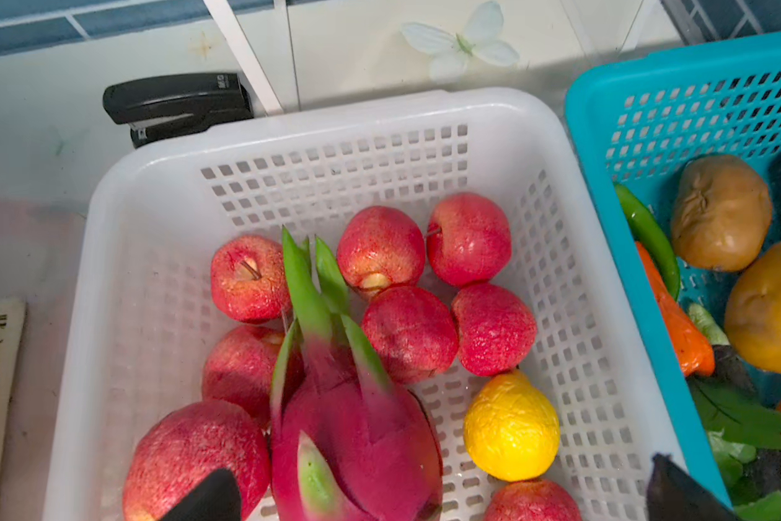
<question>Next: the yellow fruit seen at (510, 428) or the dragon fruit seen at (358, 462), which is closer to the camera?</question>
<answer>dragon fruit</answer>
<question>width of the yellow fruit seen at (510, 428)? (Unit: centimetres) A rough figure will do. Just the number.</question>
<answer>5</answer>
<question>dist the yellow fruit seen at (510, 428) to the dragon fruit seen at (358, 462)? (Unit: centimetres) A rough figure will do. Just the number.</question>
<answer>8</answer>
